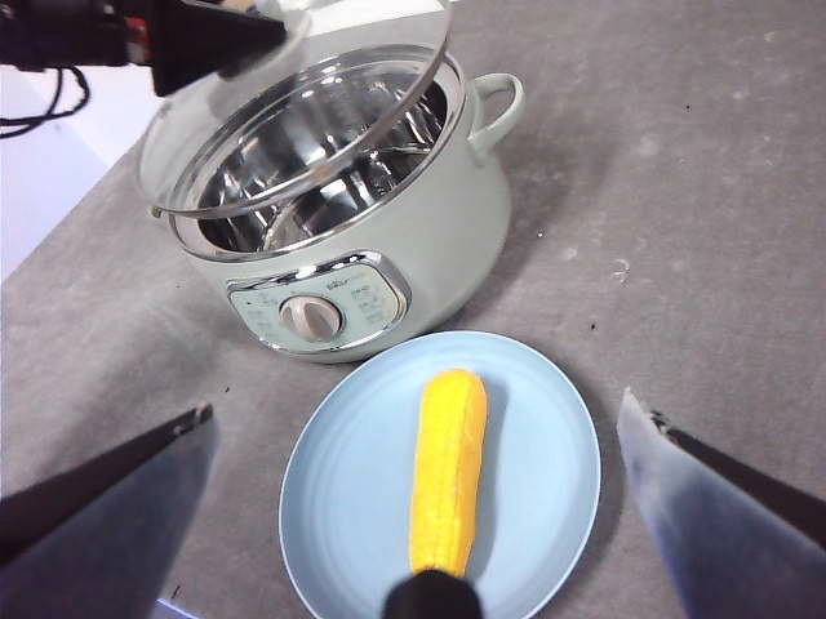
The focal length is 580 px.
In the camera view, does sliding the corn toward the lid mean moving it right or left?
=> Left.
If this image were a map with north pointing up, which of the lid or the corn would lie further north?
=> The lid.
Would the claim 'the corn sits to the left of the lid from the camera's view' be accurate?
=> No.
